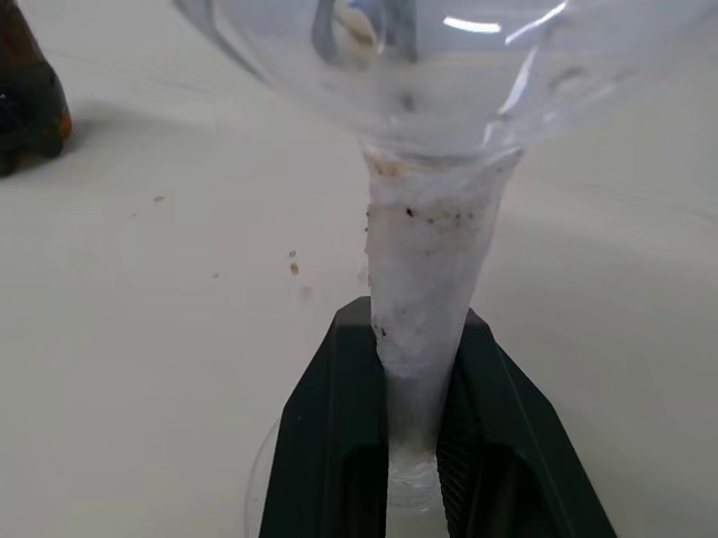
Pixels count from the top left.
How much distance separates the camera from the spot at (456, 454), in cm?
6.5 cm
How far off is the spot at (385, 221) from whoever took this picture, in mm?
61 mm
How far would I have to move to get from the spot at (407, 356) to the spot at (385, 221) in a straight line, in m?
0.020 m
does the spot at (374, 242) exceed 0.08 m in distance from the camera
No
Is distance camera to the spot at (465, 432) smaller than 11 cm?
Yes
